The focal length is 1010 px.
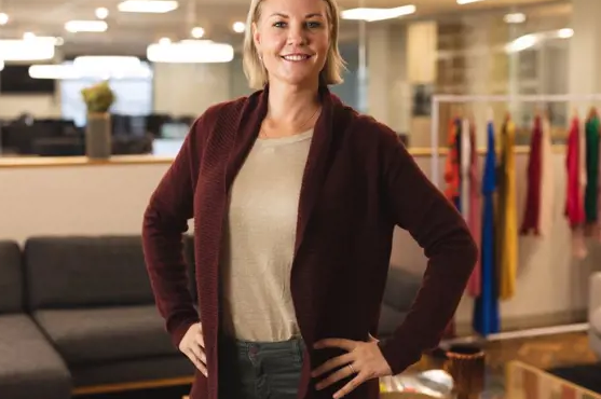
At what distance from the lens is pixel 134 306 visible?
5013 mm

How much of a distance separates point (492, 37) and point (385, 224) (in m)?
5.04

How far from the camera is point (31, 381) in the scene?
390cm

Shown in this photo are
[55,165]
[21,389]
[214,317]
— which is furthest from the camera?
[55,165]

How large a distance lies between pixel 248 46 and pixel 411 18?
15.2ft

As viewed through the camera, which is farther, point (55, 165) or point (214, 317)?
point (55, 165)

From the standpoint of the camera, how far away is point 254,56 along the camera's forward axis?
5.63 feet

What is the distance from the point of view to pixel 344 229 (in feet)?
5.03

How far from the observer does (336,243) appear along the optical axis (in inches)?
60.0

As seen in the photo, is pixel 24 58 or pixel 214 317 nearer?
pixel 214 317

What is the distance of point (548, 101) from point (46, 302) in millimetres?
3472

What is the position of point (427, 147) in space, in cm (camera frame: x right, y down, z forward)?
(79, -32, 628)

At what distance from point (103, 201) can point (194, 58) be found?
98 centimetres

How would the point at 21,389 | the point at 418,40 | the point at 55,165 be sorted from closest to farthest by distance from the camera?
1. the point at 21,389
2. the point at 55,165
3. the point at 418,40

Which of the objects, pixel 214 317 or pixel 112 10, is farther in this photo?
pixel 112 10

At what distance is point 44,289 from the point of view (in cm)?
492

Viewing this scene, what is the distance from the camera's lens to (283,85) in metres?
1.62

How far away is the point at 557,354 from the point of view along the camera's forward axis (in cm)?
570

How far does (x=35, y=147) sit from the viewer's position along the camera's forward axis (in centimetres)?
541

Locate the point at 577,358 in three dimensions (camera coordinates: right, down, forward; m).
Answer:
(1.53, 0.88, 5.61)

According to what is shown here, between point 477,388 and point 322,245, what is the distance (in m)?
2.41

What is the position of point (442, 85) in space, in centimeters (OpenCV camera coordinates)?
(89, -71, 633)

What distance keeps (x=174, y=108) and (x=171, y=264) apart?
3989mm
